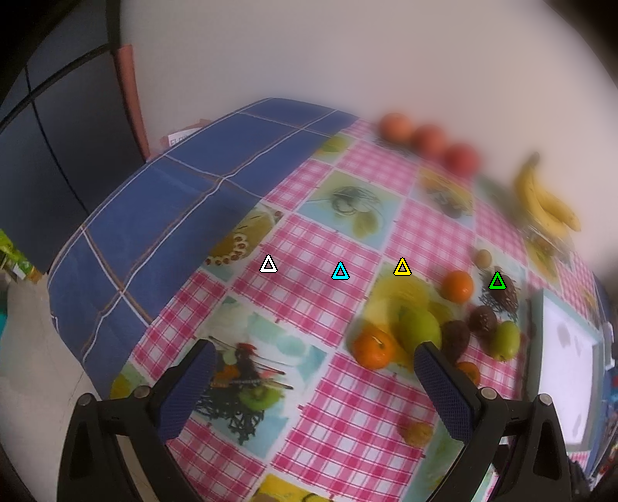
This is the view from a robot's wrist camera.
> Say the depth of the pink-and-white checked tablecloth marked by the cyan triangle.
Roughly 0.251 m.
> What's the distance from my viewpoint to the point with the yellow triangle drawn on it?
I'd say 0.261 m.
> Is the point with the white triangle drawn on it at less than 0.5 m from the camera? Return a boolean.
True
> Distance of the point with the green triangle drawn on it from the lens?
Estimated at 0.239 m.
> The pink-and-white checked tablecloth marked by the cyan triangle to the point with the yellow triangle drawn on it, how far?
They're about 0.075 m apart.
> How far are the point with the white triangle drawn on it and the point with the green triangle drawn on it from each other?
~0.287 m
